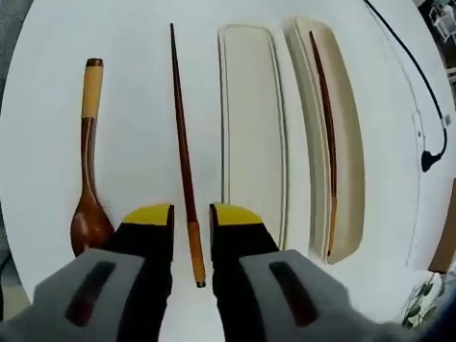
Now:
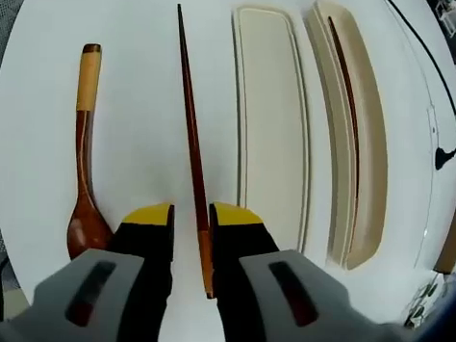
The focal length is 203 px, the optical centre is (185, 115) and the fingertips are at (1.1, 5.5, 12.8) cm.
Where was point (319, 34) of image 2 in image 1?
[299, 49]
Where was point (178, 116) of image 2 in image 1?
[170, 126]
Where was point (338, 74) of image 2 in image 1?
[314, 87]
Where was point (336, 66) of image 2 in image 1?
[312, 80]
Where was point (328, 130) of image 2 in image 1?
[306, 139]
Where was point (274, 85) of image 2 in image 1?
[255, 97]
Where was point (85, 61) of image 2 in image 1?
[88, 73]
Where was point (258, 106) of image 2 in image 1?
[240, 117]
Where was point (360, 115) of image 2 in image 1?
[337, 123]
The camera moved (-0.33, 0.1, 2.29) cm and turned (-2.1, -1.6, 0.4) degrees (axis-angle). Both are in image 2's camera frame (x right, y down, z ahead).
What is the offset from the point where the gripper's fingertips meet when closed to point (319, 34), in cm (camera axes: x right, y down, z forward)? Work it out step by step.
Match in image 1: (299, 49)
Lens distortion: too large to triangulate
Depth by eye ~ 15.1 cm
Right of the camera ~ 12.8 cm
Down from the camera ~ -7.7 cm
From the fingertips = (right, down, depth) - fingertips = (12.8, -7.7, 15.1) - (1.1, 5.5, 12.8) = (11.7, -13.2, 2.3) cm
Is that point where the fingertips would close? no
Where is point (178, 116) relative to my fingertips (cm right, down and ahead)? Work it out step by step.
Match in image 1: (170, 126)
Lens distortion: small
Corrected for the turn = (170, 126) rotated by (2.1, 1.6, -0.4) degrees = (176, 119)
Parallax in y = 119 - 116 = 3 px, too small to triangulate
Depth by eye ~ 14.0 cm
Right of the camera = (x - centre x) * depth / focal length = (178 - 185) * 14.0 / 203 = -0.5 cm
Down from the camera = (y - centre y) * depth / focal length = (116 - 115) * 14.0 / 203 = 0.1 cm
From the fingertips = (right, down, depth) - fingertips = (-0.5, 0.1, 14.0) - (1.1, 5.5, 12.8) = (-1.6, -5.4, 1.2) cm
Is that point where the fingertips would close? no
